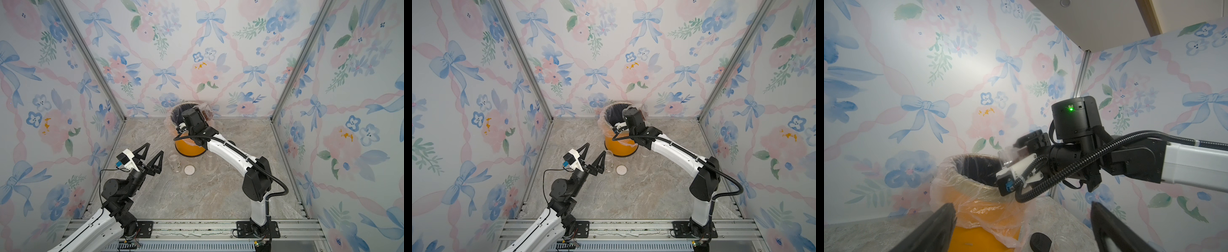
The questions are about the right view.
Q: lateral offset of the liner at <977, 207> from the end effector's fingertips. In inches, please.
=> 3.4 inches left.
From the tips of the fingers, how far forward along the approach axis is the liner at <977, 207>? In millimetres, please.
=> 111 millimetres.
